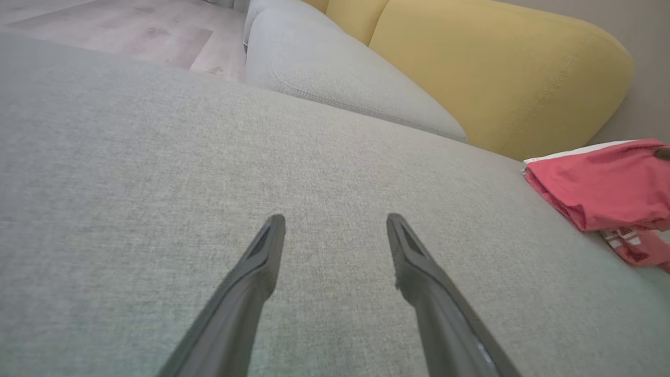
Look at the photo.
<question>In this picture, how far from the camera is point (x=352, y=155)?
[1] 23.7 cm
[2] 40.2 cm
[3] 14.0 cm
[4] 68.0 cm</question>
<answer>1</answer>
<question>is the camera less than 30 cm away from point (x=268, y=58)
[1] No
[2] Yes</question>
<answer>1</answer>
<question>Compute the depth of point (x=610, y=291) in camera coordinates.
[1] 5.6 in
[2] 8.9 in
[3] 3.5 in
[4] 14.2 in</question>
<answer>2</answer>
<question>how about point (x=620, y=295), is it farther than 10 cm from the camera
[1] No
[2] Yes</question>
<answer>2</answer>
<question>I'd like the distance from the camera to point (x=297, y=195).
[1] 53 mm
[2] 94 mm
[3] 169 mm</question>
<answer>3</answer>
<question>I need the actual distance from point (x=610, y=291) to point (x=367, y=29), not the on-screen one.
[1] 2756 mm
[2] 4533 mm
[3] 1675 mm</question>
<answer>3</answer>
